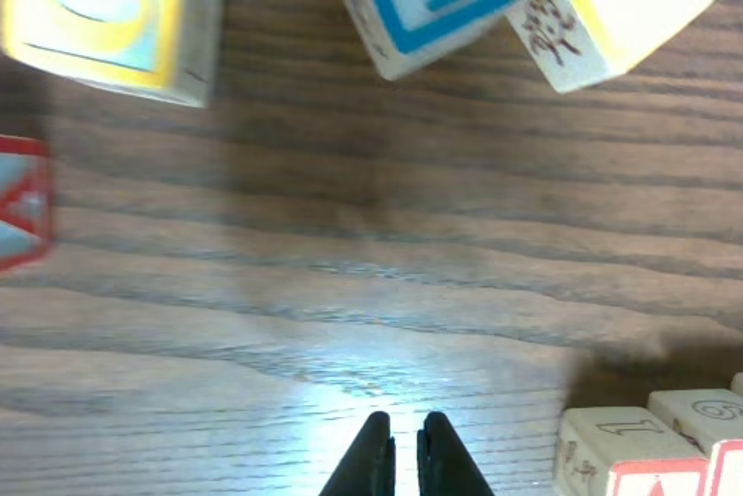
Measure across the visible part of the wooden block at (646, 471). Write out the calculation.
True size ~ 4.1 cm
Edge pixels: (557, 471), (705, 471)
Size in pixels = 705 - 557 = 148 px
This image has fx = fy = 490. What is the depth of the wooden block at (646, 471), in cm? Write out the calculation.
Distance from the camera = focal length * true size / size in pixels = 490 * 4.1 / 148 = 13.6 cm
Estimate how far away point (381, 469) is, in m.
0.072
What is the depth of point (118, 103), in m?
0.120
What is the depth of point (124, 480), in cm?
14.0
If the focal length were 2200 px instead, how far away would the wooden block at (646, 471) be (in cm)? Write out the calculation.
Distance from the camera = focal length * true size / size in pixels = 2200 * 4.1 / 148 = 60.9 cm
